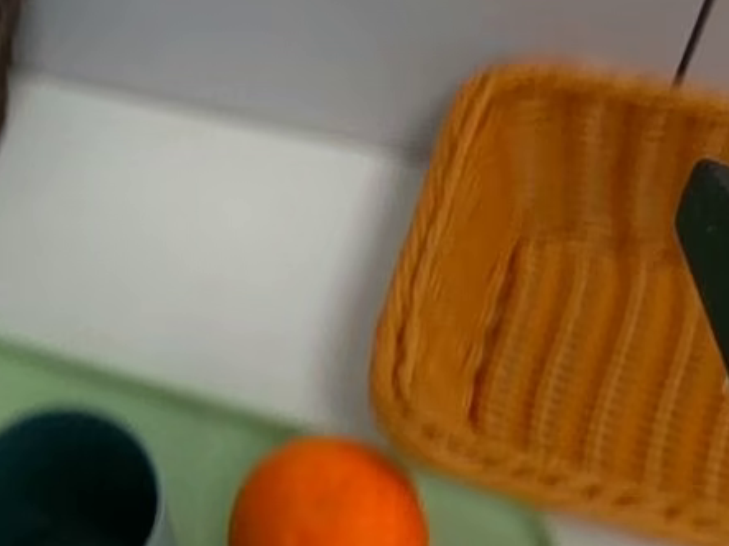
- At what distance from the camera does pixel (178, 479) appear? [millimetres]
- 461 millimetres.
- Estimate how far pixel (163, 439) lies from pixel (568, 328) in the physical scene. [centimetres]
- 18.9 centimetres.
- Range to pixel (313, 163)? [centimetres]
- 56.3 centimetres.
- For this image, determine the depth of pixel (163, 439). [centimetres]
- 47.1 centimetres.
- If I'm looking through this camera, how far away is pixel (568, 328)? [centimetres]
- 50.6 centimetres.
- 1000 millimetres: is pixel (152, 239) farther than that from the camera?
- Nope.
